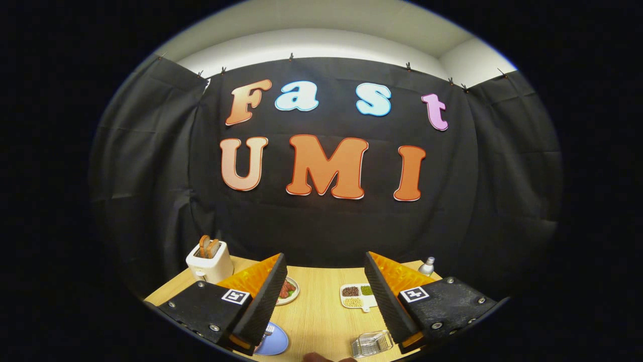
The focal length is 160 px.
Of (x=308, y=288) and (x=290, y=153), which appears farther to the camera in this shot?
(x=290, y=153)

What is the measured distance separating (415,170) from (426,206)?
0.23 metres

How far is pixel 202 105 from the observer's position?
0.74m

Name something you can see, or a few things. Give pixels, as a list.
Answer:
- fork (268,330)

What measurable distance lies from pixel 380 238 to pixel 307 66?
1.18m

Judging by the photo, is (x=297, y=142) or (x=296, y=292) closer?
(x=296, y=292)

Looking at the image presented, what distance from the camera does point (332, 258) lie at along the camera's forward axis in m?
0.76

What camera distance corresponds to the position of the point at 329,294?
490 mm

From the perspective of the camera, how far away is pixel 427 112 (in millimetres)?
704

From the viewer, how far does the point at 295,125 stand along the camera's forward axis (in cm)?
72.7

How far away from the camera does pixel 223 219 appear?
0.79m

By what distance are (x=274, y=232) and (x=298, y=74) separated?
1003 mm

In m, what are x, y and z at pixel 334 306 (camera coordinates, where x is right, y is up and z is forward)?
(0.028, -0.464, 0.418)

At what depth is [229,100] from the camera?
733mm

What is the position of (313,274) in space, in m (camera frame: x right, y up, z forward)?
(-0.054, -0.438, 0.632)

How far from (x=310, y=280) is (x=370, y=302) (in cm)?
27.7

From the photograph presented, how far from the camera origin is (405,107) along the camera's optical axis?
0.71m

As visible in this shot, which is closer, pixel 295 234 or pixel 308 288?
pixel 308 288
